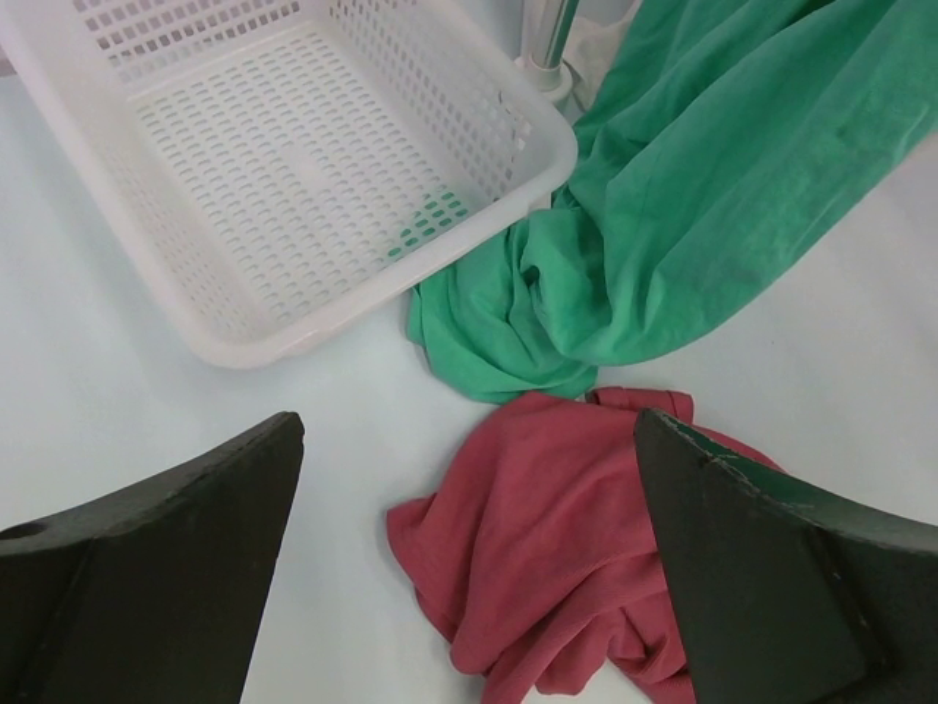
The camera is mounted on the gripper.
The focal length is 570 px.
If a hook dragged the white perforated basket at (287,160) horizontally until it lined up with the picture's centre, would it move right or left? Answer: Right
Does the green garment at (748,118) come before or after the image centre in a right-to-left scan? Answer: Before
Would turning the camera to the left make the green garment at (748,118) drift toward the edge of the frame? Answer: Yes
